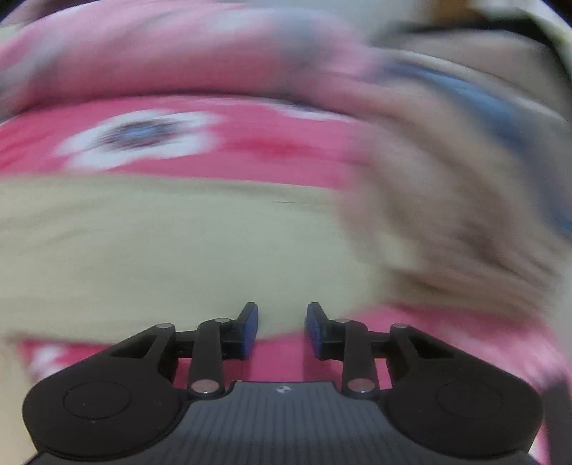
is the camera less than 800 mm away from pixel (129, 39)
yes
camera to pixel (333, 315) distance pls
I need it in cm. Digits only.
18.5
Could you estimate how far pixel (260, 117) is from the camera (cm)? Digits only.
46.9
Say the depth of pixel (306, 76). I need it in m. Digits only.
0.550
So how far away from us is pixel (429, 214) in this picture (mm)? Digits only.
179
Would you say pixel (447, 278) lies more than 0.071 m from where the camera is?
yes
